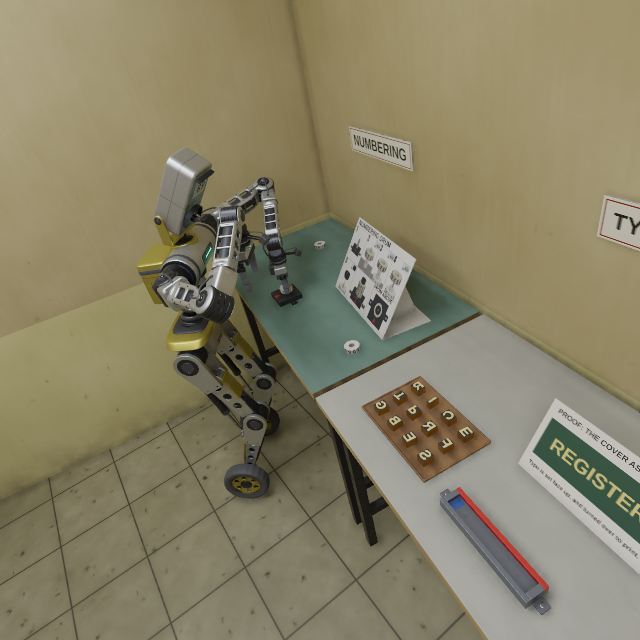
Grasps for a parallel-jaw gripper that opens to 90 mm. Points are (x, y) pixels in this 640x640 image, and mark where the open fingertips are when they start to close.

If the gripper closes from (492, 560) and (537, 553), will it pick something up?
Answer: No

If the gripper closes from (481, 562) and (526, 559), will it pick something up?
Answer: Yes

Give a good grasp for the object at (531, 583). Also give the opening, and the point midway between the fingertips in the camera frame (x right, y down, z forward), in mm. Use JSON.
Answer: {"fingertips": [[477, 557], [507, 537]], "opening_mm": 80, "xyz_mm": [359, 473, 942]}

